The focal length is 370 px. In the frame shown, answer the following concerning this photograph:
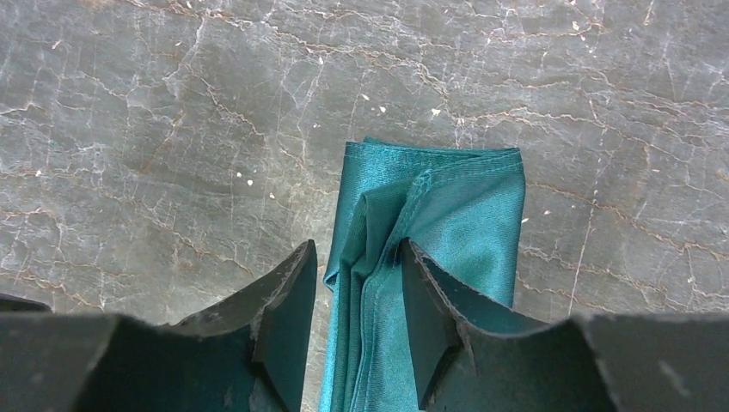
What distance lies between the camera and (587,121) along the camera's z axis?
177 mm

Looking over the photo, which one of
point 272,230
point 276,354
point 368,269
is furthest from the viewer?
point 272,230

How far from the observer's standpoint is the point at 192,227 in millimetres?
195

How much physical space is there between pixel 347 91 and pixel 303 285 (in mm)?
121

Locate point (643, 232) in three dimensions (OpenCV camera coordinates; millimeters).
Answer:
(133, 12, 174)

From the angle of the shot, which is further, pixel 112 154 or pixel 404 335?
pixel 112 154

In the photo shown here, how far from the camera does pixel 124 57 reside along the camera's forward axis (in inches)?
7.88

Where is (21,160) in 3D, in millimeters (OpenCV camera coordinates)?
(-189, -26, 205)

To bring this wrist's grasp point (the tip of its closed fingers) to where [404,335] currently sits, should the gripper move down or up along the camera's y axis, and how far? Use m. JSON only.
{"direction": "down", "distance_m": 0.045}

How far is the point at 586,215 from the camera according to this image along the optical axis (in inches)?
6.94

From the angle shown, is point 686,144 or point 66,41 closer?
point 686,144

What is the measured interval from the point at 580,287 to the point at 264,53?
196 mm

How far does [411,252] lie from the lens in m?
0.13

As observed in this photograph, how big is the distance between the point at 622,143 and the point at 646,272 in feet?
0.20

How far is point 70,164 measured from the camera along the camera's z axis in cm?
20.2

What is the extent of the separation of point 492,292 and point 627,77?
0.12 meters

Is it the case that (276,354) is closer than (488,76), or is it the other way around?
(276,354)

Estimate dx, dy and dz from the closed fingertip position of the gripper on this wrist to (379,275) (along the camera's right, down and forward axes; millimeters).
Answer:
(9, 15, 23)

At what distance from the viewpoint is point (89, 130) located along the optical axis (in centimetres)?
20.1

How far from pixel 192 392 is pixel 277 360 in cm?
2.8

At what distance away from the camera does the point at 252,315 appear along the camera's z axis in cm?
7.7

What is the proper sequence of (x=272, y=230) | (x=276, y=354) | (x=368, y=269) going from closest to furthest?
(x=276, y=354) → (x=368, y=269) → (x=272, y=230)

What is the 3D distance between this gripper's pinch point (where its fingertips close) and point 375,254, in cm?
2.0

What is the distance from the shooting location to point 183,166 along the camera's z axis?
19.6 centimetres

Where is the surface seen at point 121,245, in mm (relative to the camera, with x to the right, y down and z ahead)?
(-129, 21, 198)

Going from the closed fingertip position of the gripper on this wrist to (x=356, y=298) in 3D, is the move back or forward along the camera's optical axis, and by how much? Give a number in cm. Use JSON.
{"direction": "forward", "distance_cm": 2.2}
